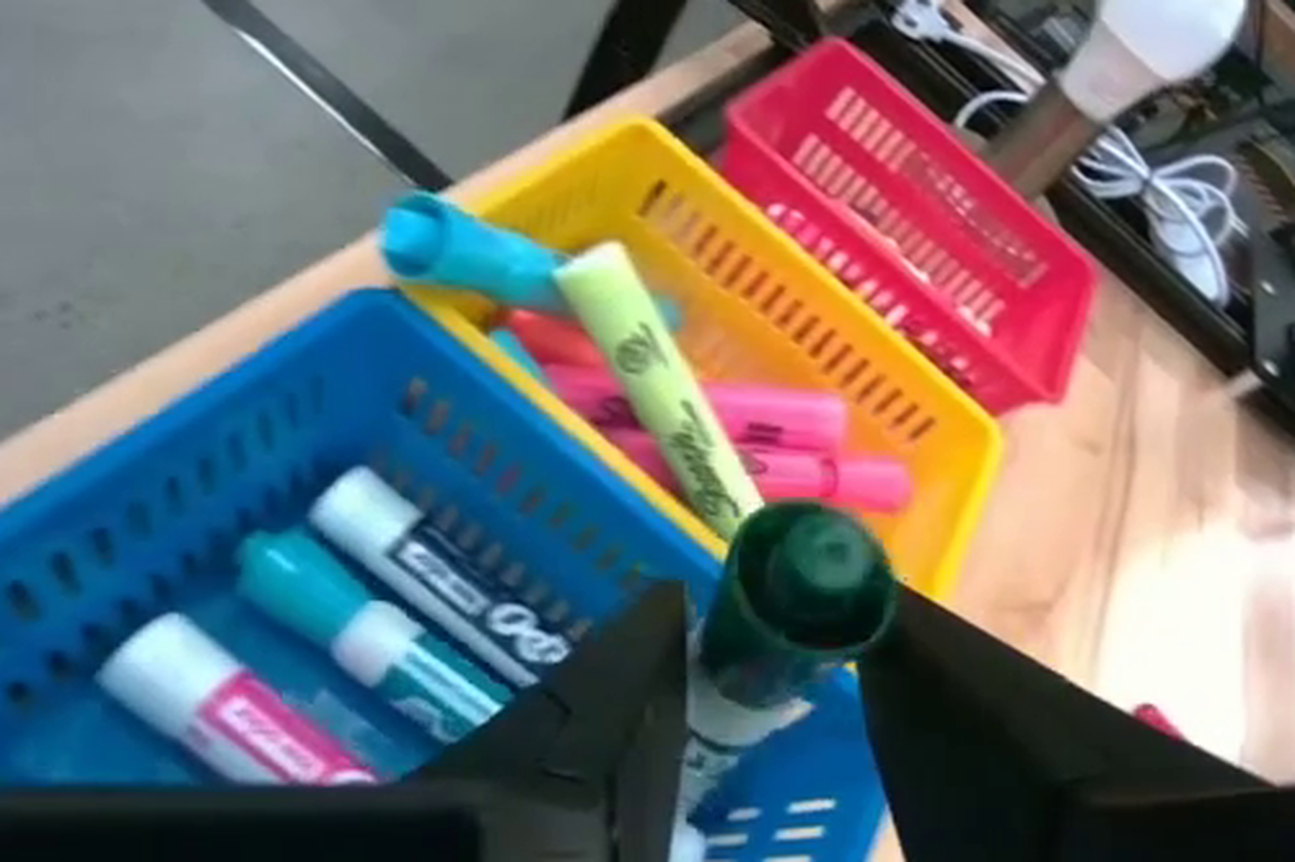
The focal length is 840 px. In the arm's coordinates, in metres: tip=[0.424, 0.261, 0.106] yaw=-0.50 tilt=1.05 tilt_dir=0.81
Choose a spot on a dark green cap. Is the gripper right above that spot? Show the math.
Dark green cap: pixel (799, 583)
Spot straight below the gripper: (543, 829)
Gap right in the picture: about -0.011 m, after correcting for the viewing angle (in raw pixels, the point is right of the landing spot)
Gap up in the picture: about -0.009 m, after correcting for the viewing angle (in raw pixels, the point is above the landing spot)
Picture right, in the arm's axes = (cos(yaw), sin(yaw)) = (cos(-0.50), sin(-0.50)) = (0.878, -0.479)
Picture up, in the arm's axes = (-sin(yaw), cos(yaw)) = (0.479, 0.878)
Move = gap right * picture right + gap up * picture up = -0.011 * (0.878, -0.479) + (-0.009) * (0.479, 0.878) = (-0.014, -0.003) m
New position = tip + move = (0.424, 0.261) + (-0.014, -0.003) = (0.410, 0.258) m
Length of the move = sqrt((-0.014)^2 + (-0.003)^2) = 0.014 m
Lined up (within 0.02 m)? 0.014 < 0.02, so yes
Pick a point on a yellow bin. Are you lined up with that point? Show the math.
Yellow bin: pixel (850, 337)
Spot straight below the gripper: (543, 829)
Gap right in the picture: about 0.066 m
Gap up in the picture: about 0.141 m
Picture right, in the arm's axes = (cos(yaw), sin(yaw)) = (cos(-0.50), sin(-0.50)) = (0.878, -0.479)
Picture up, in the arm's axes = (-sin(yaw), cos(yaw)) = (0.479, 0.878)
Move = gap right * picture right + gap up * picture up = 0.066 * (0.878, -0.479) + 0.141 * (0.479, 0.878) = (0.125, 0.092) m
New position = tip + move = (0.424, 0.261) + (0.125, 0.092) = (0.549, 0.353) m
Length of the move = sqrt(0.125^2 + 0.092^2) = 0.155 m
Lined up (within 0.02 m)? 0.155 >= 0.02, so no
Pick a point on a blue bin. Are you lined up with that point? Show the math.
Blue bin: pixel (182, 560)
Spot straight below the gripper: (543, 829)
Gap right in the picture: about -0.087 m
Gap up in the picture: about 0.036 m
Picture right, in the arm's axes = (cos(yaw), sin(yaw)) = (cos(-0.50), sin(-0.50)) = (0.878, -0.479)
Picture up, in the arm's axes = (-sin(yaw), cos(yaw)) = (0.479, 0.878)
Move = gap right * picture right + gap up * picture up = -0.087 * (0.878, -0.479) + 0.036 * (0.479, 0.878) = (-0.059, 0.073) m
New position = tip + move = (0.424, 0.261) + (-0.059, 0.073) = (0.365, 0.334) m
Length of the move = sqrt((-0.059)^2 + 0.073^2) = 0.094 m
Lined up (within 0.02 m)? 0.094 >= 0.02, so no
